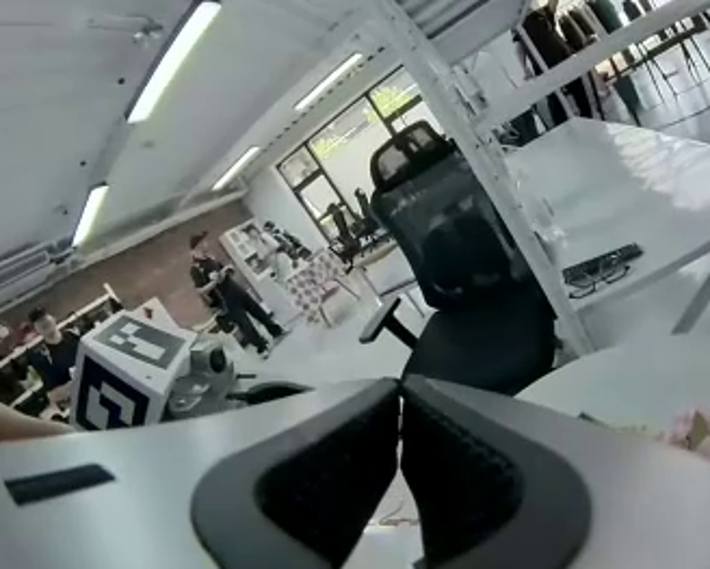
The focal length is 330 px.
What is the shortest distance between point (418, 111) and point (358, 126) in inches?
31.93

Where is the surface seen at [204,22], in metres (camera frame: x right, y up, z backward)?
(-1.047, 1.609, -1.636)

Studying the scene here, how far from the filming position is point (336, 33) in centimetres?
315.7

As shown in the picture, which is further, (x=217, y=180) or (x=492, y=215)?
(x=217, y=180)

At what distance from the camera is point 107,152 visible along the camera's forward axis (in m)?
2.823

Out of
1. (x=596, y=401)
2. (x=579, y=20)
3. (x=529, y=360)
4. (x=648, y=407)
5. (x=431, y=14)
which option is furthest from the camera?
(x=579, y=20)

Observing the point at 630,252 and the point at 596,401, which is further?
the point at 630,252

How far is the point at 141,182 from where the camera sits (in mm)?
3879

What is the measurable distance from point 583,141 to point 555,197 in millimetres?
621

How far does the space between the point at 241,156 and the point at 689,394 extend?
15.804 ft

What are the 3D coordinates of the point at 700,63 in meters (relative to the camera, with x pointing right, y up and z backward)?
(3.341, 2.015, -1.628)

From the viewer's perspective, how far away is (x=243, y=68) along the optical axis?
2.980 m

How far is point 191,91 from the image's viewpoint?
2.850 meters

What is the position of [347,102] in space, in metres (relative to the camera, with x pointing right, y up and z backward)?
(-0.156, 2.334, -3.831)

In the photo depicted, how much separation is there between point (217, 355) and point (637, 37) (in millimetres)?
661

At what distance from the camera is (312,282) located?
3560 mm

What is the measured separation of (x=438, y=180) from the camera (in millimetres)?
1106

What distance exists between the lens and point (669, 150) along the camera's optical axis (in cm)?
68.3

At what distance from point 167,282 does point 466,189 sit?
4.557 m

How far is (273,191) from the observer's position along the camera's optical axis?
4326 millimetres

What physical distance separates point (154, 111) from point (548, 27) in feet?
12.644

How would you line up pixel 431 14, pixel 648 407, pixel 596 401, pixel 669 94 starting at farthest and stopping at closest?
pixel 669 94 > pixel 431 14 > pixel 596 401 > pixel 648 407

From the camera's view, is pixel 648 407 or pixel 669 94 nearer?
pixel 648 407
